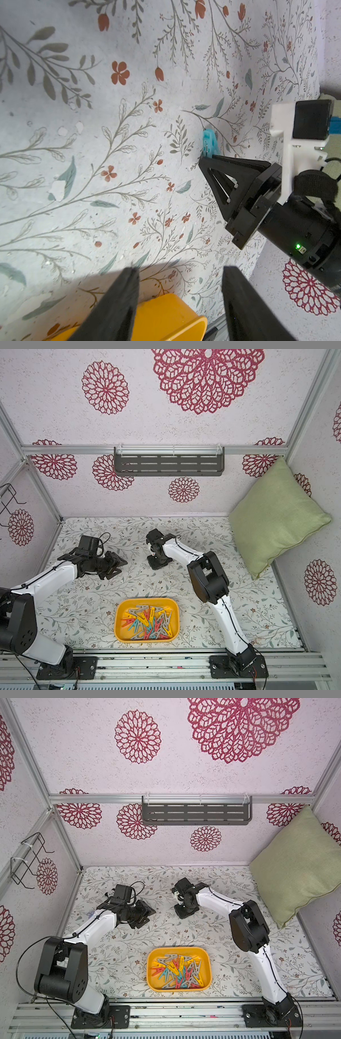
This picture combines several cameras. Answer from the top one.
From the hand camera's perspective, the box at column 170, row 318 is offset from the gripper centerline by 19 cm down.
Ignoring sideways offset, the box at column 170, row 318 is ahead of the fingertips along the gripper's pointing direction by 8 cm.
Centering the tool tip on the box at column 170, row 318 calls for a sideways translation of 2 cm left.
